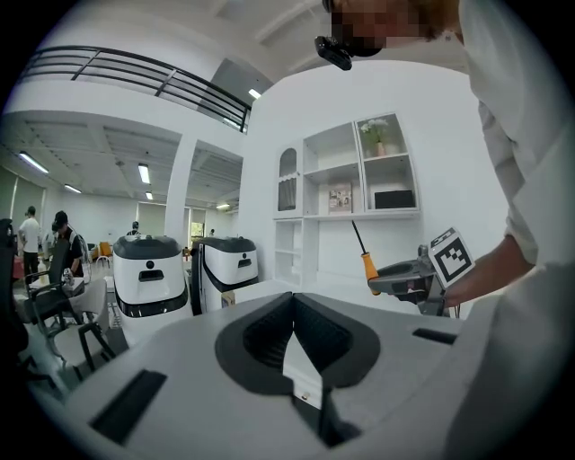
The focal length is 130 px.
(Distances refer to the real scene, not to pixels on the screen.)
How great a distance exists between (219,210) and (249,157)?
4890mm

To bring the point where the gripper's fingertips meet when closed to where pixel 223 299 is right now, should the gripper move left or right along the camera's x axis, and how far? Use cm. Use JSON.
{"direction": "left", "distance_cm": 48.2}

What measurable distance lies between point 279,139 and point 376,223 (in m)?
1.408

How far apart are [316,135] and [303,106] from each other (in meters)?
0.817

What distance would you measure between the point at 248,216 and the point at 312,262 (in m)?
1.109

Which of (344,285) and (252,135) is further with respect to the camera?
(252,135)

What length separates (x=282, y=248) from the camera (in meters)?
1.134

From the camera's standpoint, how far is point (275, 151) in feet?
4.931

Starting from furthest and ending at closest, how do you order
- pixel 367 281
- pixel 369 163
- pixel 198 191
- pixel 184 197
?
pixel 198 191 → pixel 184 197 → pixel 369 163 → pixel 367 281

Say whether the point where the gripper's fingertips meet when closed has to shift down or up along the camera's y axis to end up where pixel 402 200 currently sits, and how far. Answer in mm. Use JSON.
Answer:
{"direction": "up", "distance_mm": 187}

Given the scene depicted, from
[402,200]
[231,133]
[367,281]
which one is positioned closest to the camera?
[367,281]

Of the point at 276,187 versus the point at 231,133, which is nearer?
the point at 276,187

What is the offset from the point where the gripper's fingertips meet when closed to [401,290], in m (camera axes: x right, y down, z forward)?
(0.186, 0.057, 0.071)

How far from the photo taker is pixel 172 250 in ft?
2.542

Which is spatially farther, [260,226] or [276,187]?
[260,226]

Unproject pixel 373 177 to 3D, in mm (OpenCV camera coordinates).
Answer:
(600, -352, 838)

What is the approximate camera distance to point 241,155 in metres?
1.948

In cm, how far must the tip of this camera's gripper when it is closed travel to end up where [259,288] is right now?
87.8

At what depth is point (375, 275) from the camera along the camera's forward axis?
0.235 m

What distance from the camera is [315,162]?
1.092 metres

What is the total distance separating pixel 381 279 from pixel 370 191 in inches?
32.83

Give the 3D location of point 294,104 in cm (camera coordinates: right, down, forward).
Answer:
(7.0, -154.4, 135.9)

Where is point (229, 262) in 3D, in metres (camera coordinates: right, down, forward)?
(-0.516, 0.314, 1.103)

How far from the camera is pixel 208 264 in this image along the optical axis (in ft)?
3.573

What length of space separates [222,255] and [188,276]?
0.953 metres

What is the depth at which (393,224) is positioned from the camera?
753mm

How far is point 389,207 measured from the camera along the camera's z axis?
0.608m
